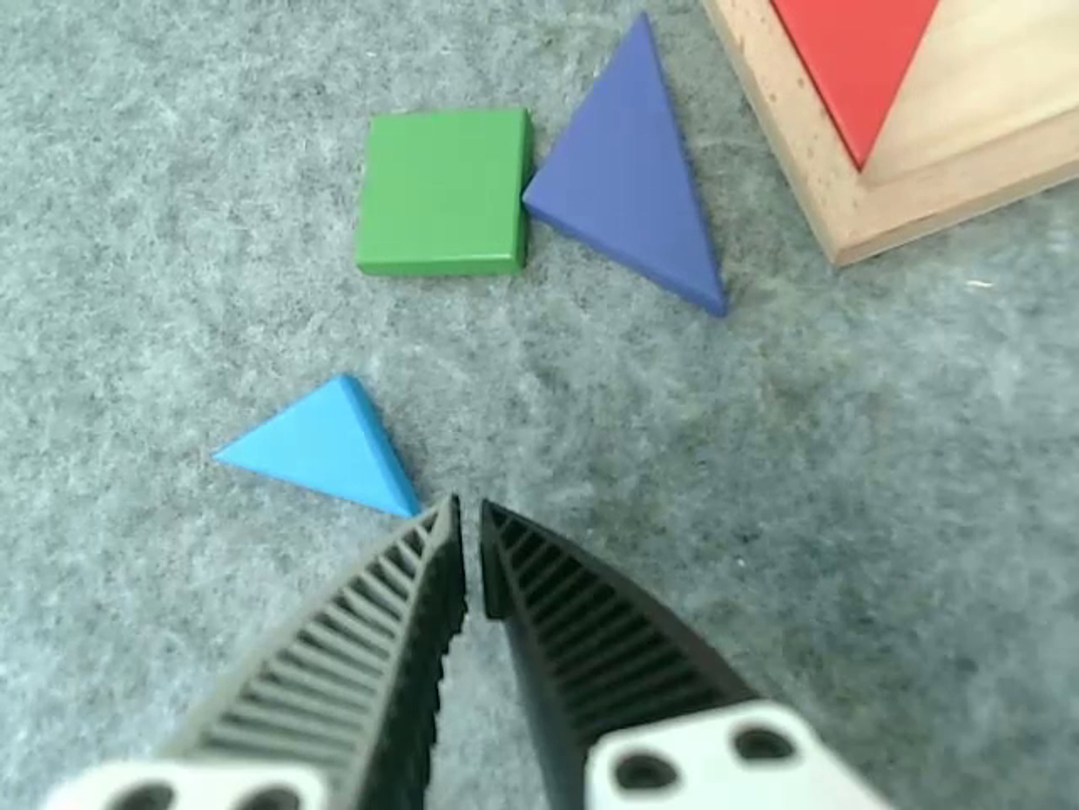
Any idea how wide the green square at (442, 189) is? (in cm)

3.7 centimeters wide.

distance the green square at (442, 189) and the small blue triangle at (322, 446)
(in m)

Estimated: 0.062 meters.

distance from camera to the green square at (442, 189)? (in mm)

171 millimeters.

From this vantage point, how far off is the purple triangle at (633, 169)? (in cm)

It's 16.5 centimeters away.

